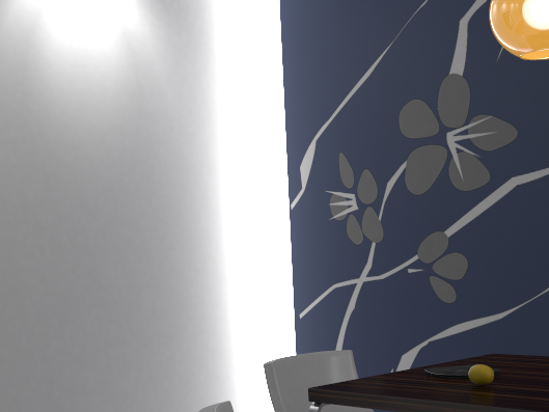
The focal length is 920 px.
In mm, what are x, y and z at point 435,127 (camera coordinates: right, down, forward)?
(906, -441, 5288)

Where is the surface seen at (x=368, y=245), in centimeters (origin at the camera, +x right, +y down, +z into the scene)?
(57, 24, 563)

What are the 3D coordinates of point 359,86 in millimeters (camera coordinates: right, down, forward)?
(514, -720, 5690)

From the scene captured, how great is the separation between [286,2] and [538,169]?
7.09 ft

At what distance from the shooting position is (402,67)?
5.46 metres

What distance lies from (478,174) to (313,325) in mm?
1542

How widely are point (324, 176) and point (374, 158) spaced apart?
0.42 metres

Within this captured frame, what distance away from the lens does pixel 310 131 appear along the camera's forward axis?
19.6 ft

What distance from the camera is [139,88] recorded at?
18.7ft

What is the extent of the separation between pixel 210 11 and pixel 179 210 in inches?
53.1

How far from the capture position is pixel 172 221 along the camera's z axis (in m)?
5.81

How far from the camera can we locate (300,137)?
605 centimetres

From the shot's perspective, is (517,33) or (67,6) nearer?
(517,33)

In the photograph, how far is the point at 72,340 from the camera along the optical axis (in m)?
5.23

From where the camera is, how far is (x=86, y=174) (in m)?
5.39

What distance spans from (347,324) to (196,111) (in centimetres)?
168

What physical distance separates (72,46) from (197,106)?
968 millimetres

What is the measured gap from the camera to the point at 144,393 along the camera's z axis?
219 inches

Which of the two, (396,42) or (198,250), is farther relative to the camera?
(198,250)

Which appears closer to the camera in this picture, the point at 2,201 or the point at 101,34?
the point at 2,201

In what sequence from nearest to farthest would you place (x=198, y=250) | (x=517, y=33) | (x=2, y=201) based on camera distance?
(x=517, y=33)
(x=2, y=201)
(x=198, y=250)

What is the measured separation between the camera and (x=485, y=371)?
2969 mm

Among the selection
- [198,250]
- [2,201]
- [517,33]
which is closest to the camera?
[517,33]
